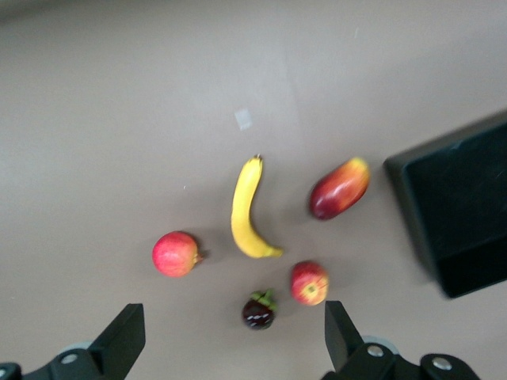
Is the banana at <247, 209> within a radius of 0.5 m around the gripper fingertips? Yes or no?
Yes.

